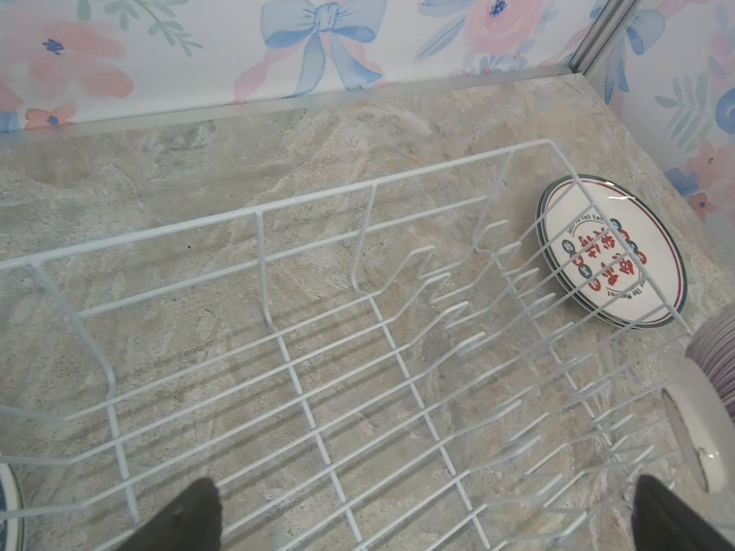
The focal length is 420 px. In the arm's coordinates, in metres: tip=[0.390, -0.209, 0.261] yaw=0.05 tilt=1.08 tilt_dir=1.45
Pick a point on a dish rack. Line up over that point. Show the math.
Dish rack: at (342, 349)
Spot straight below the gripper: (313, 544)
Gap right in the picture: about 0.006 m
Gap up in the picture: about 0.132 m
Picture right, in the arm's axes = (cos(yaw), sin(yaw)) = (cos(0.05), sin(0.05)) = (0.999, 0.050)
Picture up, in the arm's axes = (-sin(yaw), cos(yaw)) = (-0.050, 0.999)
Move = gap right * picture right + gap up * picture up = 0.006 * (0.999, 0.050) + 0.132 * (-0.050, 0.999) = (-0.001, 0.132) m
Goal = tip + move = (0.390, -0.209) + (-0.001, 0.132) = (0.389, -0.077) m
Distance to move = sqrt((-0.001)^2 + 0.132^2) = 0.132 m
Lined up before moving (within 0.02 m)? 0.132 >= 0.02, so no
